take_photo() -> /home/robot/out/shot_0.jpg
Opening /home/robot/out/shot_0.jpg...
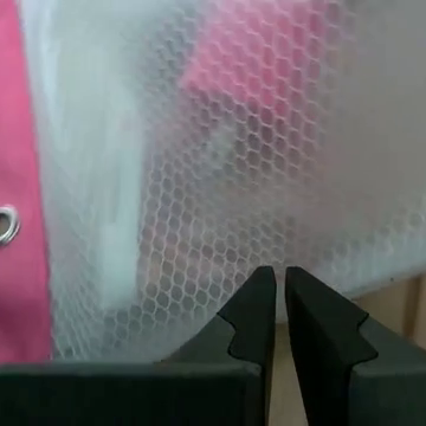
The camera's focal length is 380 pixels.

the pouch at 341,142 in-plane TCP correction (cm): right 1.6 and up 3.8
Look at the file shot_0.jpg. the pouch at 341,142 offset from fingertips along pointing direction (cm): 1.2
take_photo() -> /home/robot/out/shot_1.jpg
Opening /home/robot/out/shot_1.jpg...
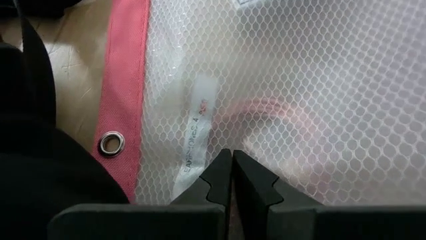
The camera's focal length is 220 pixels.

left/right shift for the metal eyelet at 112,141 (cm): left 6.5
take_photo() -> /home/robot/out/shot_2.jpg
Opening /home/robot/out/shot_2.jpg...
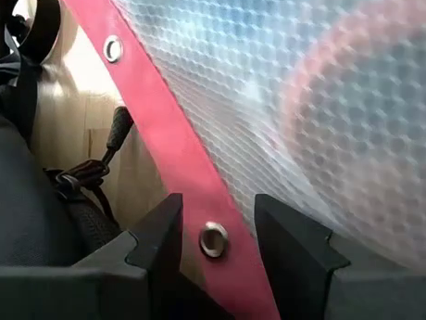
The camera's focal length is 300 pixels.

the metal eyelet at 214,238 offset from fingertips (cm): left 0.2, down 1.4 and forward 0.1
